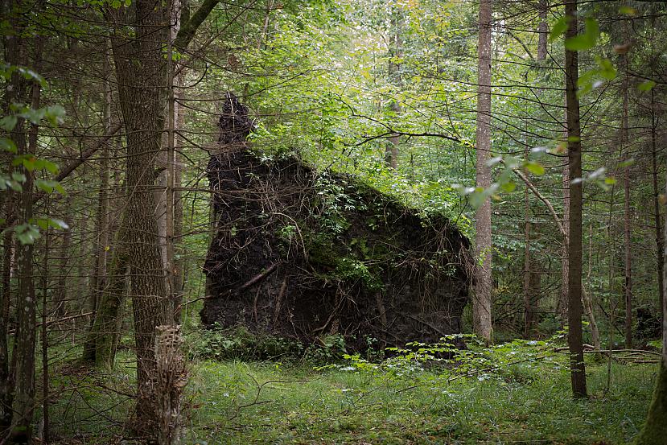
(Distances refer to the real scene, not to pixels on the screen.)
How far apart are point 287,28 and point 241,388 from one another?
10556 mm

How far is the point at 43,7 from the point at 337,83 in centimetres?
899

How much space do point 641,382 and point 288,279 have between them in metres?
7.53

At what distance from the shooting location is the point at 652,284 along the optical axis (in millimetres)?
15258

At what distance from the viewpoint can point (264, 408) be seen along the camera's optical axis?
277 inches

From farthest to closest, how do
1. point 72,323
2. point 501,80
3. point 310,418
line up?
1. point 501,80
2. point 72,323
3. point 310,418

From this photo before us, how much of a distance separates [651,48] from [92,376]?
432 inches

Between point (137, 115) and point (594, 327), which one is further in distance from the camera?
point (594, 327)

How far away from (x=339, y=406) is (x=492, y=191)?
536 centimetres

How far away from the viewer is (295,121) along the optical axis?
42.3ft

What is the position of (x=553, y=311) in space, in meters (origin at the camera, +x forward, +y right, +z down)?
(19.36, 8.83, 3.56)

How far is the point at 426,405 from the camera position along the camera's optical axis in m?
6.75

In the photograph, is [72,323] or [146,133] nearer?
[146,133]

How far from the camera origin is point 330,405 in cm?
697

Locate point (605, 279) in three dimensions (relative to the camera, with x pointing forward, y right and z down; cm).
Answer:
(1719, 971, 204)

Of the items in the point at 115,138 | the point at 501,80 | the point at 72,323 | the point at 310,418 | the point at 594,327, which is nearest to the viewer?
the point at 310,418

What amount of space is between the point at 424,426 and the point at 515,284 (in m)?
15.3

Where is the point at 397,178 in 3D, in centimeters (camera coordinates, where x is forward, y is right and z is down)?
(1327, 175, -122)

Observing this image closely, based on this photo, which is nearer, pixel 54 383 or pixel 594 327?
pixel 54 383

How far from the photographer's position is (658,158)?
1002cm

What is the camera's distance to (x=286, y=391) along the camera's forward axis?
8188mm

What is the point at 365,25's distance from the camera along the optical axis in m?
18.5

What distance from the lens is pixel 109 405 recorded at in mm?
7168
